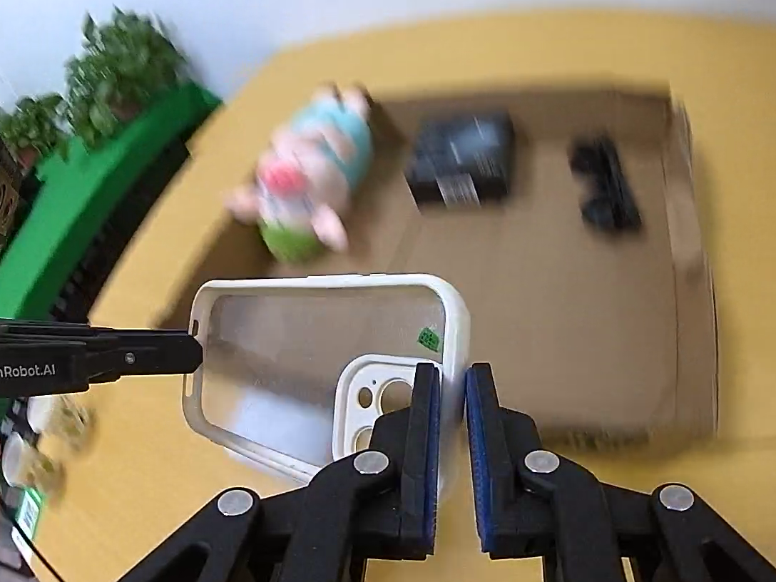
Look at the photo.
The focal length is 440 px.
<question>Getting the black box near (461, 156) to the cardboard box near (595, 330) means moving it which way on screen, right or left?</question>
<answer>right</answer>
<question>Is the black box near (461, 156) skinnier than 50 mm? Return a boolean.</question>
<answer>false</answer>
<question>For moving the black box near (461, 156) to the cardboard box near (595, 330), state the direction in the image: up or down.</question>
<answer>down</answer>
